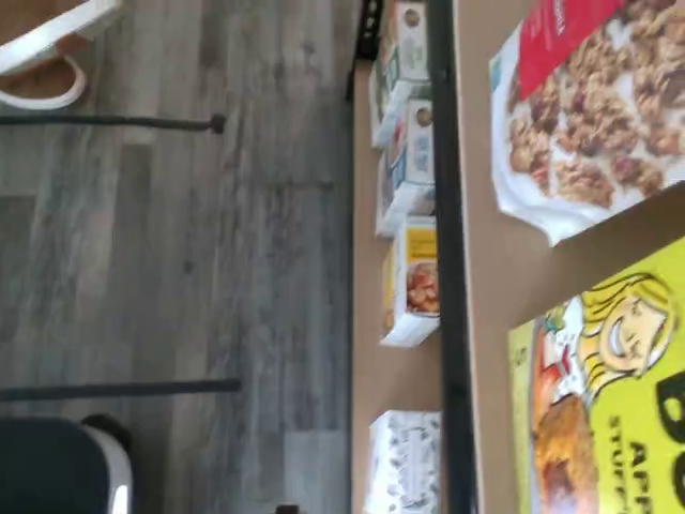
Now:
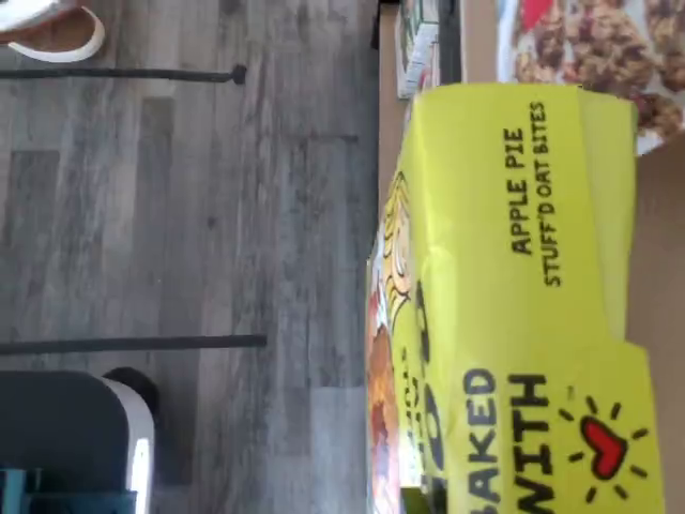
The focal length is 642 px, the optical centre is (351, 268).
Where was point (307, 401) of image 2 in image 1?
[283, 446]
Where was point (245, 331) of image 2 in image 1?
[220, 376]
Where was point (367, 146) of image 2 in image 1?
[342, 194]
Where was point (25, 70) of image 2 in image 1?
[5, 116]
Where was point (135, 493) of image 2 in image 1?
out of view
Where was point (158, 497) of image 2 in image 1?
out of view
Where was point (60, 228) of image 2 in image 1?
[34, 272]
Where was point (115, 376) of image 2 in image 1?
[93, 423]
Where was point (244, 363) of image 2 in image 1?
[218, 408]
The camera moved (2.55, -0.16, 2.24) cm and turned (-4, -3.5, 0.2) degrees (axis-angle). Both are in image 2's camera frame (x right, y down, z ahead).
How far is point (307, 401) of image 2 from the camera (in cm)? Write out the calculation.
Same point in image 1: (283, 446)
Lens distortion: small
Corrected for the turn = (283, 446) rotated by (4, 3.5, -0.2) degrees = (324, 398)
Disparity in x = 324 - 307 = 17 px
Pixels from centre = 324 - 351 = -27 px
Depth = (focal length · move right - pixels from centre · move ahead) / disparity = (642 · 2.55 - (-27) · 2.24) / 17 = (1637.1 - (-60.48)) / 17 = 1697.58 / 17 = 99.9 cm
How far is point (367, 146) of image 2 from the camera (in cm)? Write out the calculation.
Same point in image 1: (342, 194)
Lens distortion: small
Corrected for the turn = (342, 194) rotated by (4, 3.5, -0.2) degrees = (381, 148)
Disparity in x = 381 - 367 = 14 px
Pixels from centre = 381 - 351 = 30 px
Depth = (focal length · move right - pixels from centre · move ahead) / disparity = (642 · 2.55 - 30 · 2.24) / 14 = (1637.1 - 67.2) / 14 = 1569.9 / 14 = 112.1 cm
